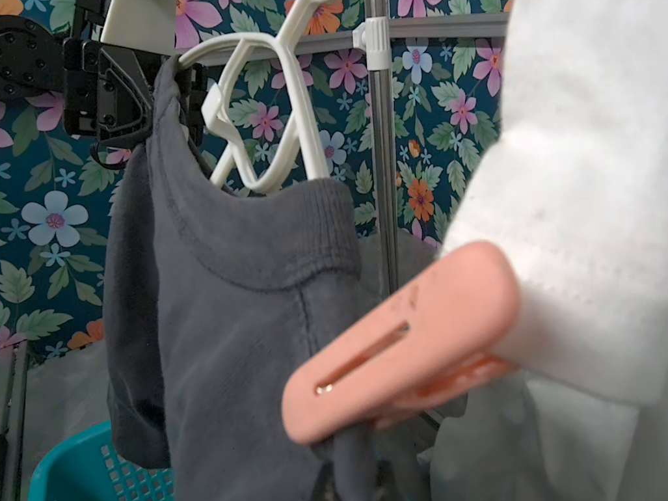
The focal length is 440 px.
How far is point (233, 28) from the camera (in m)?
0.747
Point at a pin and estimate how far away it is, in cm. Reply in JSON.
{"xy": [403, 340], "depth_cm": 7.2}
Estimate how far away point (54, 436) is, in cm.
56.5
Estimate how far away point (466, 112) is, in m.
0.752
